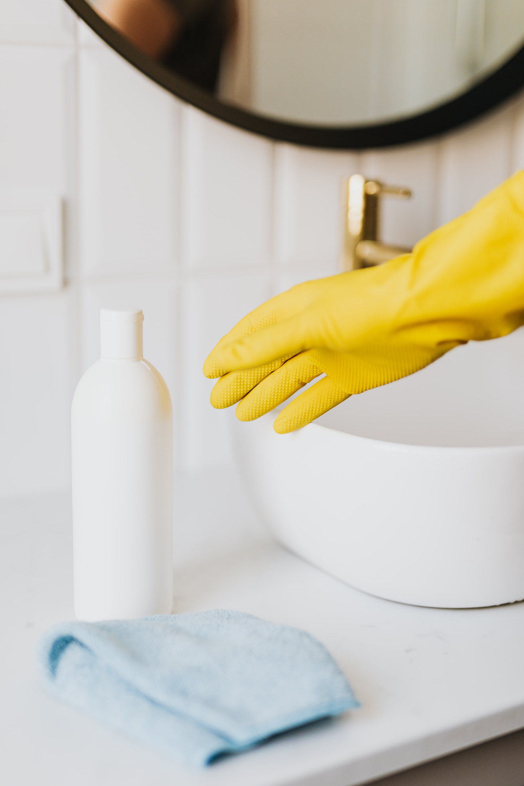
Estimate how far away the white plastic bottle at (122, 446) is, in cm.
47.3
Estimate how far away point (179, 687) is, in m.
0.396
